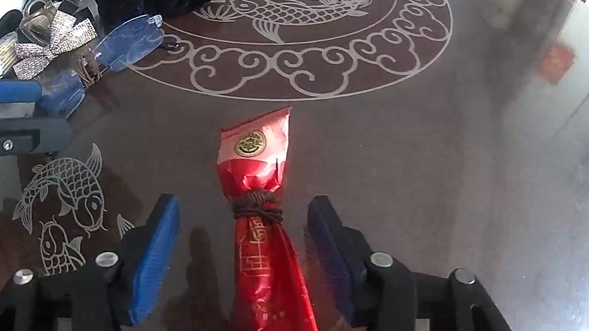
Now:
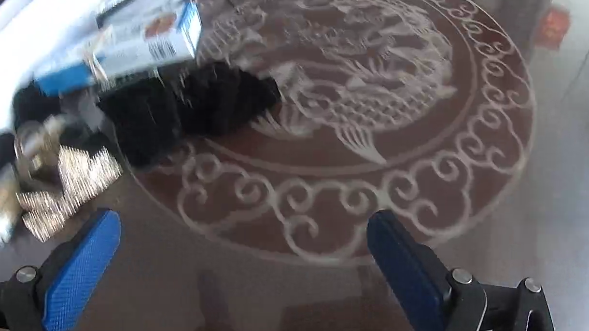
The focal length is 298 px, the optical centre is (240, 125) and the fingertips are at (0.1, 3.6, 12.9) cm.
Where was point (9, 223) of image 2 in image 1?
[2, 69]
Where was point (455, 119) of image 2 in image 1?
[357, 31]
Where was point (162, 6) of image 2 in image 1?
out of view
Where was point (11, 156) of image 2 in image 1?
[16, 26]
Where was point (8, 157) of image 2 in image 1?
[14, 27]
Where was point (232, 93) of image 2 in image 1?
out of view
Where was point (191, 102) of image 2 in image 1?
out of view
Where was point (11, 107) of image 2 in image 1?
out of view
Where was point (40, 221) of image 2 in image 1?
[26, 65]
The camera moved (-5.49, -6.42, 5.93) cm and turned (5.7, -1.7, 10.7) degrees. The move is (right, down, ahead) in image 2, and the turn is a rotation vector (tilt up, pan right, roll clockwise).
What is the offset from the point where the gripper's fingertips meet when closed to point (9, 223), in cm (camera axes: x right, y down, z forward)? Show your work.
Match in image 1: (2, 69)
Lens distortion: too large to triangulate
Depth ≈ 17.8 cm
Right of the camera ≈ -18.9 cm
Down from the camera ≈ 8.0 cm
From the fingertips = (right, down, depth) - fingertips = (-18.9, 8.0, 17.8) - (0.1, 3.6, 12.9) = (-19.0, 4.4, 4.9) cm
Would closing now pinch that exact spot? no
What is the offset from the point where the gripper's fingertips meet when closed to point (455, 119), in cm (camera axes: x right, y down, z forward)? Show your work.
Match in image 1: (357, 31)
Lens distortion: too large to triangulate
Depth ≈ 15.3 cm
Right of the camera ≈ 13.7 cm
Down from the camera ≈ -0.4 cm
From the fingertips = (right, down, depth) - fingertips = (13.7, -0.4, 15.3) - (0.1, 3.6, 12.9) = (13.6, -4.0, 2.4) cm
Would closing now pinch that exact spot? no
